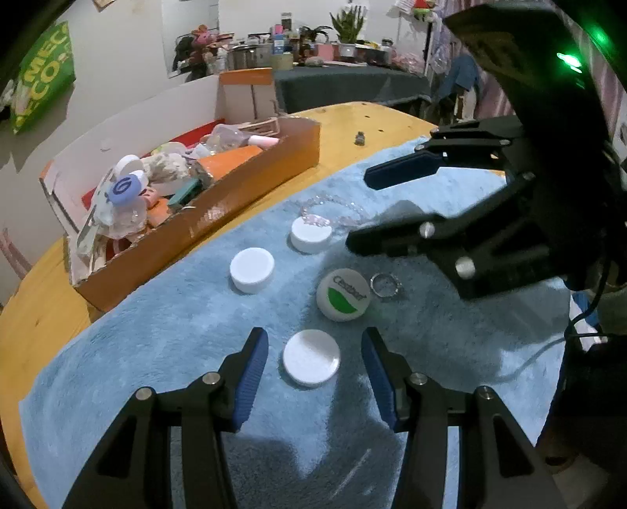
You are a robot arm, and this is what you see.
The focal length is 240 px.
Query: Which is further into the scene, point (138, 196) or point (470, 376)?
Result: Point (138, 196) is more distant.
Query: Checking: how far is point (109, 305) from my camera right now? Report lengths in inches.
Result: Estimated at 5.5 inches.
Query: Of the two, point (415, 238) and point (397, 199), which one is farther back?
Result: Point (397, 199) sits farther back.
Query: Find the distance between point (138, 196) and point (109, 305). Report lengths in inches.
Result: About 3.7 inches, straight-line.
